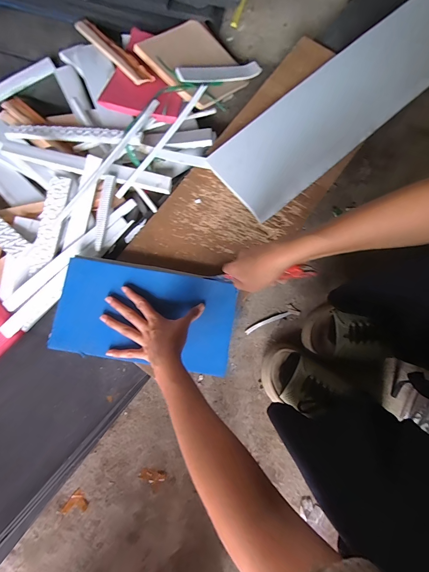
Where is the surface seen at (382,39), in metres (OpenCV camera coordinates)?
(0.360, -0.529, 0.607)

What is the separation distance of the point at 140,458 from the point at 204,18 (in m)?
0.884

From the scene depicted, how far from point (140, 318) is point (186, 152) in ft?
1.074

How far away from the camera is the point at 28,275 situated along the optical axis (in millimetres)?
502

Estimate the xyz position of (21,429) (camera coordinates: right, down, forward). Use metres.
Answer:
(-0.318, 0.236, 0.465)

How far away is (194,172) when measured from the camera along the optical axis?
528mm

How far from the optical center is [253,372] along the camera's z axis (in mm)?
539

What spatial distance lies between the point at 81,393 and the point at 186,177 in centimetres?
42.5

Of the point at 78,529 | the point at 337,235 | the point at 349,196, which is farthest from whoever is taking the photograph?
the point at 349,196

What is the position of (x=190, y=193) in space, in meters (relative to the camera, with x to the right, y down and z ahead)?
(-0.045, -0.172, 0.524)

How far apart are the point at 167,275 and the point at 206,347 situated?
0.441ft

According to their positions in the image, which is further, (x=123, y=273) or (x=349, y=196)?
(x=349, y=196)

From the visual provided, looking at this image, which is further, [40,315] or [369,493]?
[40,315]

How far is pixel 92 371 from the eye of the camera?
0.483 m

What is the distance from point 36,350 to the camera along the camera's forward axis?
484 millimetres

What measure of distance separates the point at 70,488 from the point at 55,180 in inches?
21.39

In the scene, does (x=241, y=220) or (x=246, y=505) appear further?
(x=241, y=220)

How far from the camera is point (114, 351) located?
444 mm

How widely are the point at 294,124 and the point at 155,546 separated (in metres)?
0.772

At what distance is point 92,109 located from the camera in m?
0.555

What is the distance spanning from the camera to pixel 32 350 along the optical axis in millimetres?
484

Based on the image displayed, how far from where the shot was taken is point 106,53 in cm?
56.9

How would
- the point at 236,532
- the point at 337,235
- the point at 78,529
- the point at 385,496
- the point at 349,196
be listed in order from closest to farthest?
the point at 236,532 → the point at 337,235 → the point at 385,496 → the point at 78,529 → the point at 349,196
